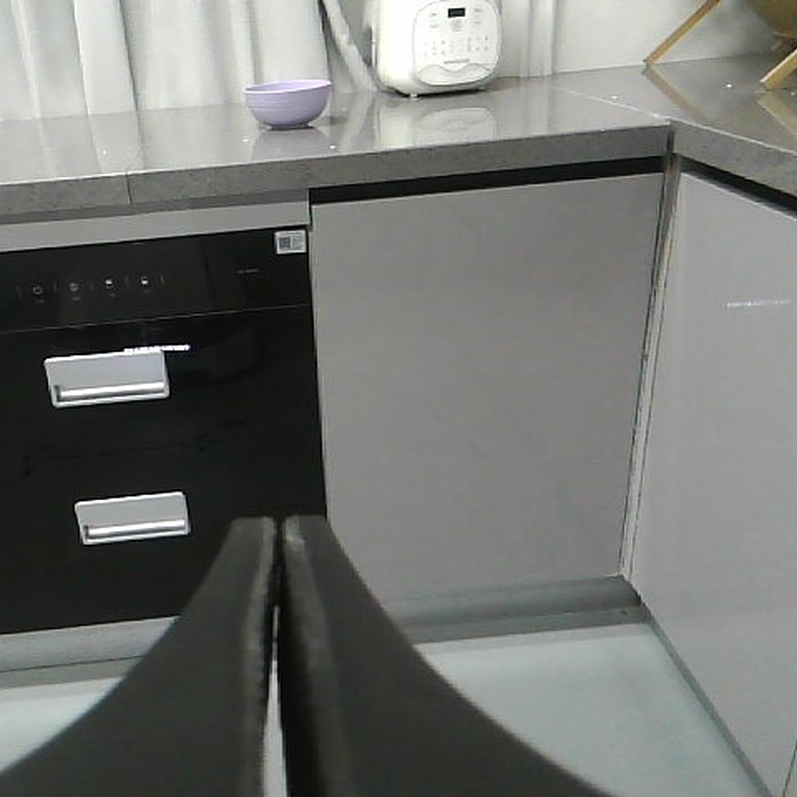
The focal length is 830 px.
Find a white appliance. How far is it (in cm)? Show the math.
Position in the image: (439, 45)
Edges: (374, 47), (500, 47)
Apparent span = 500 - 374 = 126 px
Actual span ≈ 22.7 cm
Depth = focal length · actual span / apparent span = 830 · 22.7 / 126 = 149.5 cm
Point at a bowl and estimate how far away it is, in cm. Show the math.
Position in the image: (288, 103)
Edges: (250, 109), (327, 99)
Apparent span = √((327 - 250)² + (109 - 99)²) = 78 px
Actual span ≈ 11.5 cm
Depth = focal length · actual span / apparent span = 830 · 11.5 / 78 = 122.4 cm
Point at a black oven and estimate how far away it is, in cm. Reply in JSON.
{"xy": [88, 405], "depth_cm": 119.0}
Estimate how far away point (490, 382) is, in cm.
119.9
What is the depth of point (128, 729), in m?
0.068
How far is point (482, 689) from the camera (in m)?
1.309
